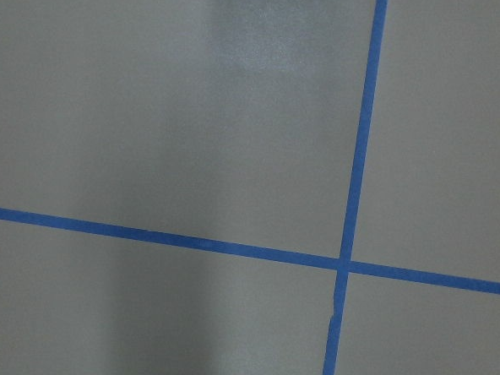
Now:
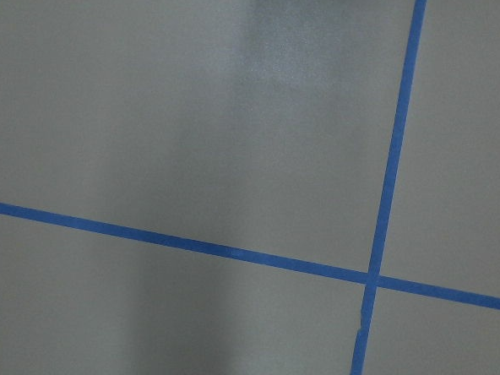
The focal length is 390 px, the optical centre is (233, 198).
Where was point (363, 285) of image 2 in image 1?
[335, 271]
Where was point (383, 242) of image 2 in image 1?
[353, 227]
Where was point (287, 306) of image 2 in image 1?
[259, 295]
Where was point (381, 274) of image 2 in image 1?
[352, 259]
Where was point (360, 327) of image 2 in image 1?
[333, 313]
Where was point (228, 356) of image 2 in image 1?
[201, 349]
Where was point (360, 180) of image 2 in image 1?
[328, 165]
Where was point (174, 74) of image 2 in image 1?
[134, 61]
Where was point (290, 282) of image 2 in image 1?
[262, 271]
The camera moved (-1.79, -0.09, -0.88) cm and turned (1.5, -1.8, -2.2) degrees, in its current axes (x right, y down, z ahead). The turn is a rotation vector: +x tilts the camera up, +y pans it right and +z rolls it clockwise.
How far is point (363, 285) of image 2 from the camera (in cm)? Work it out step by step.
Same point in image 1: (335, 271)
Lens distortion: small
With the camera's turn undone = (335, 271) rotated by (-1.5, 1.8, 2.2) degrees = (346, 286)
Disparity in x = 346 − 363 = -17 px
Pixels from centre = 346 − 233 = 113 px
Depth = (focal length × move right − pixels from centre × move ahead) ÷ disparity = (390 × (-1.79) − 113 × (-0.88)) ÷ (-17) = (-698.1 − (-99.44)) ÷ (-17) = -598.66 ÷ (-17) = 35.2 cm
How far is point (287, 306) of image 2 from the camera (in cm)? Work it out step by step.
Same point in image 1: (259, 295)
Lens distortion: small
With the camera's turn undone = (259, 295) rotated by (-1.5, 1.8, 2.2) degrees = (268, 307)
Disparity in x = 268 − 287 = -19 px
Pixels from centre = 268 − 233 = 35 px
Depth = (focal length × move right − pixels from centre × move ahead) ÷ disparity = (390 × (-1.79) − 35 × (-0.88)) ÷ (-19) = (-698.1 − (-30.8)) ÷ (-19) = -667.3 ÷ (-19) = 35.1 cm
